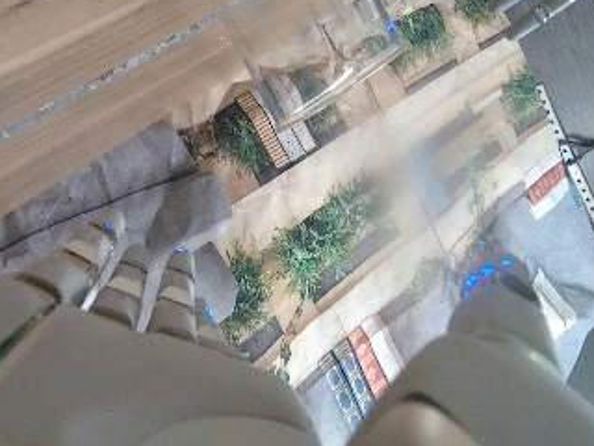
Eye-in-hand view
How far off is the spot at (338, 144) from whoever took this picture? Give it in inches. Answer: 28.2 inches
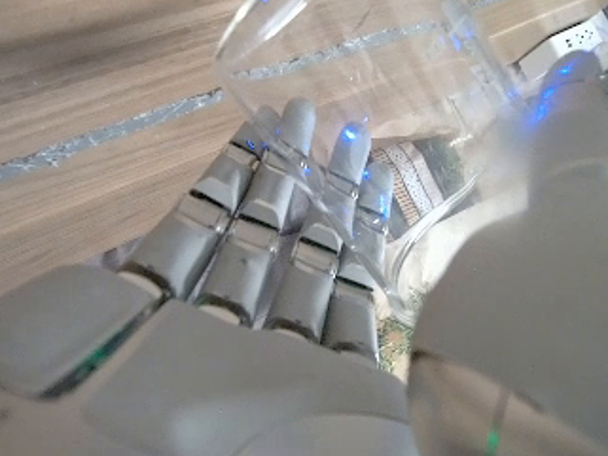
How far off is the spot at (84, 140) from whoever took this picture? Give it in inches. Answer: 9.5 inches
